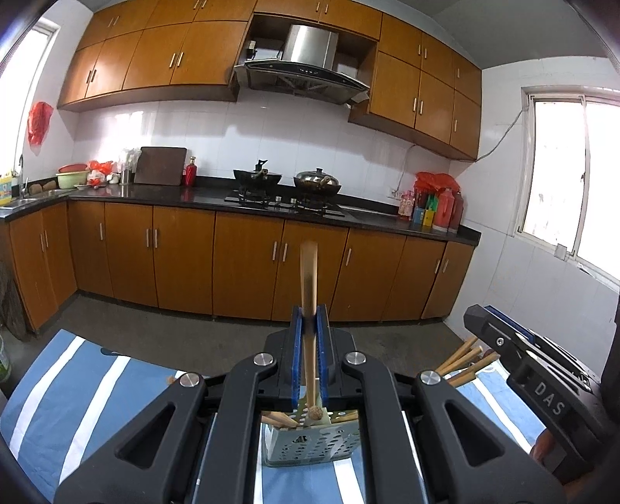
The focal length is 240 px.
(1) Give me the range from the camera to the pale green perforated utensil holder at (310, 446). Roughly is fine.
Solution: 0.2 metres.
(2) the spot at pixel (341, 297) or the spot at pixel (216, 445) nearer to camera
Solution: The spot at pixel (216, 445).
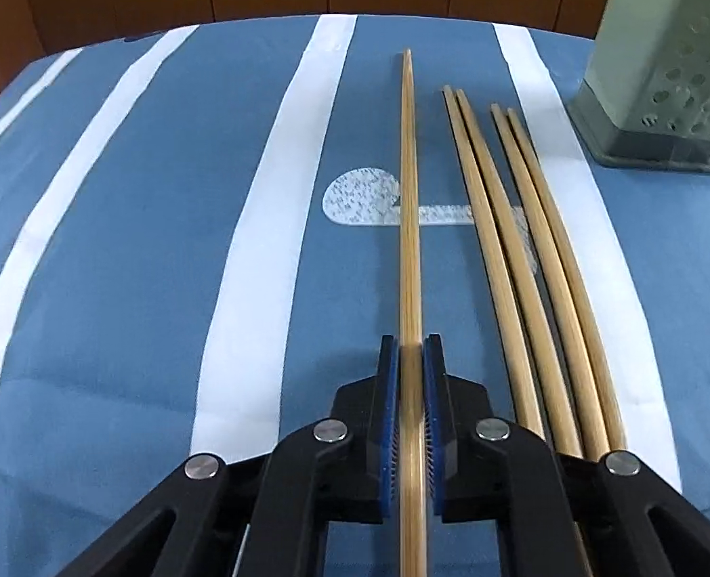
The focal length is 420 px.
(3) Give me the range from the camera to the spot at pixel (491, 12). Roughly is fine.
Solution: 1.1 metres.
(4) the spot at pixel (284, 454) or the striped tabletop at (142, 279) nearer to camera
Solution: The spot at pixel (284, 454).
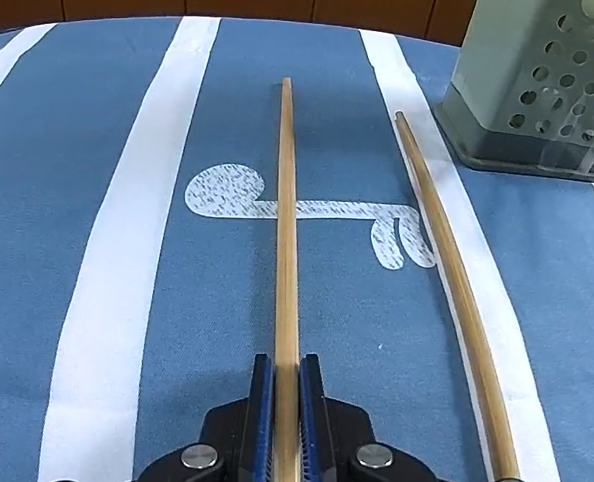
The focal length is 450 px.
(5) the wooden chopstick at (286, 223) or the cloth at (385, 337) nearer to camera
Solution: The cloth.
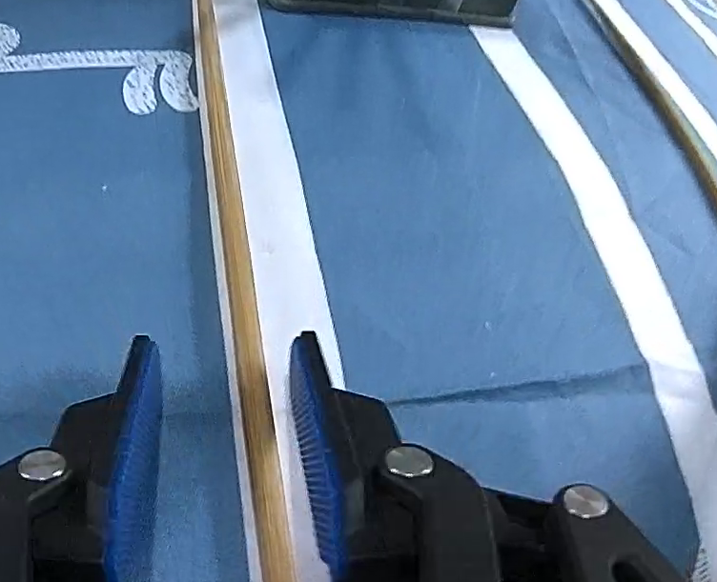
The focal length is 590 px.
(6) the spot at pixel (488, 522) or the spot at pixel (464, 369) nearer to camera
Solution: The spot at pixel (488, 522).
